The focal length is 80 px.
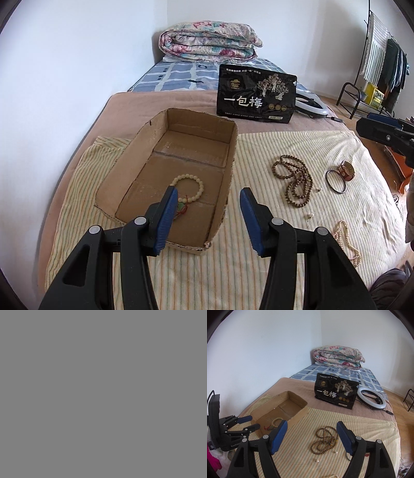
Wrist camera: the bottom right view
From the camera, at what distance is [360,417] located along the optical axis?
1.122 feet

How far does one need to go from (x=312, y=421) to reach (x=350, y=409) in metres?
0.22

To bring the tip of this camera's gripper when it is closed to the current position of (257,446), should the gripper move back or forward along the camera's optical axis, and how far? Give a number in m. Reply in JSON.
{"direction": "back", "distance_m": 0.071}

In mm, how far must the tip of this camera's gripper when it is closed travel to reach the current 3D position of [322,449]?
190

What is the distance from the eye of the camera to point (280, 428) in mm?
92

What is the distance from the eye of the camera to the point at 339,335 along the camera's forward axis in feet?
3.40

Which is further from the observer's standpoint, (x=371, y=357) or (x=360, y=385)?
(x=371, y=357)

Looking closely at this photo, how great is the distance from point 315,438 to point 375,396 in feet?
1.76

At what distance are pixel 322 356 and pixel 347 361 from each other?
14.61 inches

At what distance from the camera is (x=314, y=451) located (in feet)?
0.80

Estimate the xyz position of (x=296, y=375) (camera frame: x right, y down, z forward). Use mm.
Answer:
(-153, -257, 814)

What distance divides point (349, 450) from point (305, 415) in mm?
320

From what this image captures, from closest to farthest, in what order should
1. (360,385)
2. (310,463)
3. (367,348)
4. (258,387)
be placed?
(310,463)
(258,387)
(360,385)
(367,348)

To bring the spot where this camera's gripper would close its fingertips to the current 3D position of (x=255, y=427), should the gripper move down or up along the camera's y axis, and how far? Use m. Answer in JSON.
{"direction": "down", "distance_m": 0.038}

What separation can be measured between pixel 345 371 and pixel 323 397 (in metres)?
0.69

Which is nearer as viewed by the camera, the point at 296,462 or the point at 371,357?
the point at 296,462

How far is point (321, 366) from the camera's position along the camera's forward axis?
1.09 meters

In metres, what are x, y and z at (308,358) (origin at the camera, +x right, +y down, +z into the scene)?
(-0.036, -0.604, 1.041)

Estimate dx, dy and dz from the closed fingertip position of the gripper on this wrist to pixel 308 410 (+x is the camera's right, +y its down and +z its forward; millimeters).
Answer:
(-15, 12, 246)

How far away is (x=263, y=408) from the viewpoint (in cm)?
35.4

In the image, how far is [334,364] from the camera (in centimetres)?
103.4

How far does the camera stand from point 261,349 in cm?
40.2

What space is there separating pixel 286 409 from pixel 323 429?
213 mm

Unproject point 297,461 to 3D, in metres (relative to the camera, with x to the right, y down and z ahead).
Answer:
(-0.048, 0.213, 0.214)

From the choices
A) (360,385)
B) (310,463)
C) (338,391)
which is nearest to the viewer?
(310,463)

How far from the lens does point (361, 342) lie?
94.2 centimetres

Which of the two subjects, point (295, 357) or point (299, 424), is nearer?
point (299, 424)
